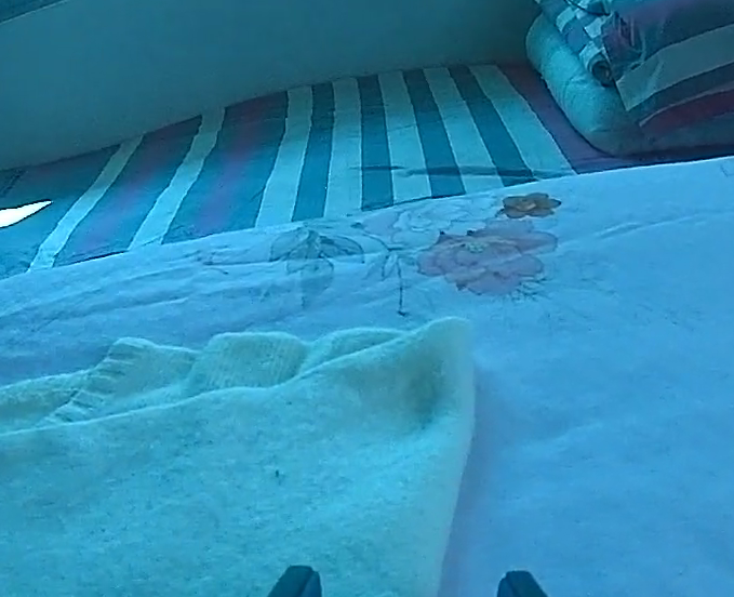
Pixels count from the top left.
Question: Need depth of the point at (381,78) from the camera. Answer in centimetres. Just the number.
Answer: 181.2

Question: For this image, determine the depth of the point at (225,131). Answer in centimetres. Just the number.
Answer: 169.6

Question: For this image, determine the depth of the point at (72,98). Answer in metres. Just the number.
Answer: 1.822

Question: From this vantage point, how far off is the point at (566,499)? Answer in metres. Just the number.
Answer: 0.211

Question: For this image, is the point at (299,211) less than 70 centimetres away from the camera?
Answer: No

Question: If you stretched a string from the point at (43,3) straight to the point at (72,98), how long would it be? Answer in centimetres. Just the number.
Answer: 25.0

